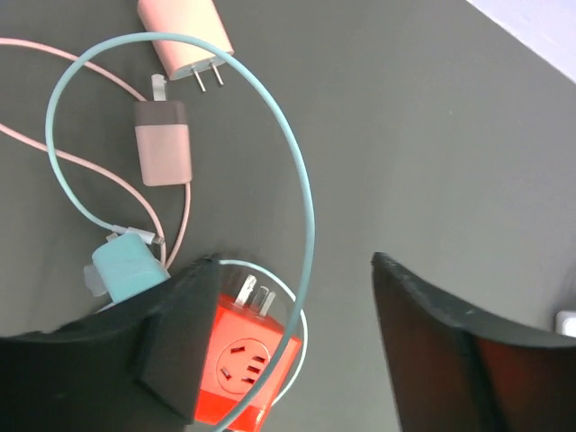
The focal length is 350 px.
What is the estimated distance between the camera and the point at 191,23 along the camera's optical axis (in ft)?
0.658

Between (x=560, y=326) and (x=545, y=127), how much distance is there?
0.230 meters

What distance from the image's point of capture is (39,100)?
0.643 feet

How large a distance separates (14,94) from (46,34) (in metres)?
0.038

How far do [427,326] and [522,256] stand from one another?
36.8 cm

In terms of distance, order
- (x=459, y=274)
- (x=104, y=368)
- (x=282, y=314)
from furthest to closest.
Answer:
(x=459, y=274) → (x=282, y=314) → (x=104, y=368)

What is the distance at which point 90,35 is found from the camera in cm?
20.4

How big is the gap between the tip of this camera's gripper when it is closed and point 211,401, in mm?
97

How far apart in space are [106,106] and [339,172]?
0.168 meters

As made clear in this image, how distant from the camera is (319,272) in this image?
0.276 m

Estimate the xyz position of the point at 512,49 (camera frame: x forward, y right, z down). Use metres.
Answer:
(0.359, 0.227, -0.173)

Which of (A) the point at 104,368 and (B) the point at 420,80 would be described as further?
(B) the point at 420,80

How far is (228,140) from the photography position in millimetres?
241

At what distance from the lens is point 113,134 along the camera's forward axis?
8.35 inches

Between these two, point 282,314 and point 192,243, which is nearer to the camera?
point 192,243

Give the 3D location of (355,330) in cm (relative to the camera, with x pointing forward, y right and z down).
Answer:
(29.3, 5.2, 9.5)

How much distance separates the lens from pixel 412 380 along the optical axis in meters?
0.096

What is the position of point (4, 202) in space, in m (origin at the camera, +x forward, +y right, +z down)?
(0.191, -0.159, -0.008)

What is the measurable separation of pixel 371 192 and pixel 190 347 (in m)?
0.217

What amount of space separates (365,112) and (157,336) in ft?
0.822

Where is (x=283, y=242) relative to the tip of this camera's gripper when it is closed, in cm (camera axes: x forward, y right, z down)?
(11.3, -0.7, 0.0)

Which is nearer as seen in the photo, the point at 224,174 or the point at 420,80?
the point at 224,174

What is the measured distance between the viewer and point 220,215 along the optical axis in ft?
0.795

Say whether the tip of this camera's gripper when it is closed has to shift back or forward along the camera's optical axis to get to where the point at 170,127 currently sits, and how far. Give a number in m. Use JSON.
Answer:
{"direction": "forward", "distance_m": 0.036}

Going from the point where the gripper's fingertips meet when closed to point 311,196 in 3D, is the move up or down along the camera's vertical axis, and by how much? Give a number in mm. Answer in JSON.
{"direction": "up", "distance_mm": 34}

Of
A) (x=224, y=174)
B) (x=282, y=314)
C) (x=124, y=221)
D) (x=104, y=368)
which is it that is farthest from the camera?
(x=282, y=314)

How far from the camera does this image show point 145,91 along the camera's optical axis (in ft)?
0.714
